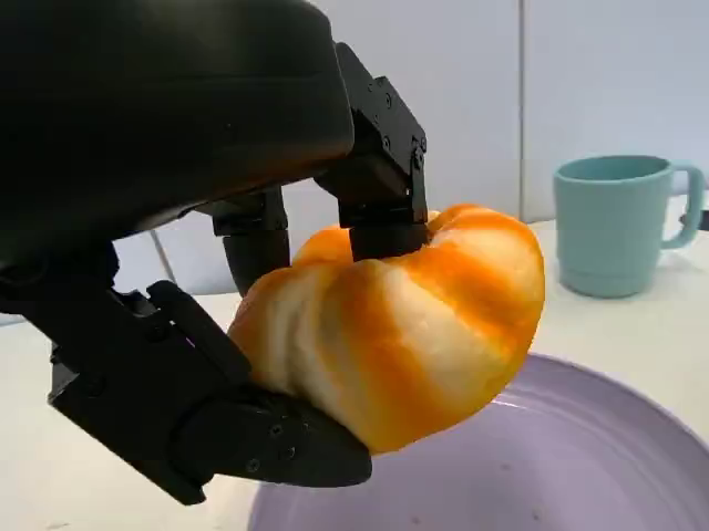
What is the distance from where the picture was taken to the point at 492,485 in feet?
0.698

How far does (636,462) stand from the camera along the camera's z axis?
20.4 cm

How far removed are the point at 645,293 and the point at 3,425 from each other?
51.7 cm

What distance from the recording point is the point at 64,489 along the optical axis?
0.865ft

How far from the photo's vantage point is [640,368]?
0.904 ft

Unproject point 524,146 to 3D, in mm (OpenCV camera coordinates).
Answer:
(176, -131, 468)

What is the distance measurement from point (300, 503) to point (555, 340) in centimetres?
21.0

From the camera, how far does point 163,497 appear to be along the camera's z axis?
248 millimetres

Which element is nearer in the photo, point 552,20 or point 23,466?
point 23,466

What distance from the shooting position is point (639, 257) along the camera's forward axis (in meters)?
0.333

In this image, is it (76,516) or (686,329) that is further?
(686,329)

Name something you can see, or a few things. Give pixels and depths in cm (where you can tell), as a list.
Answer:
- bread (411, 322)
- mug (614, 222): 32.0 cm
- plate (553, 464): 21.7 cm

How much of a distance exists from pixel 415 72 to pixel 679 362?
0.323 metres

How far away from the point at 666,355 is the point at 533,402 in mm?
108

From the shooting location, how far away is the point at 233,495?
0.242 metres

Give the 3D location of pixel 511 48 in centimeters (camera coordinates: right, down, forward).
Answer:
(14.4, -21.1, 41.5)

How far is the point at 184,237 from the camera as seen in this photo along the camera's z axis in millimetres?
487

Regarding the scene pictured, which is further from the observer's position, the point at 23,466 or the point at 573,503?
the point at 23,466
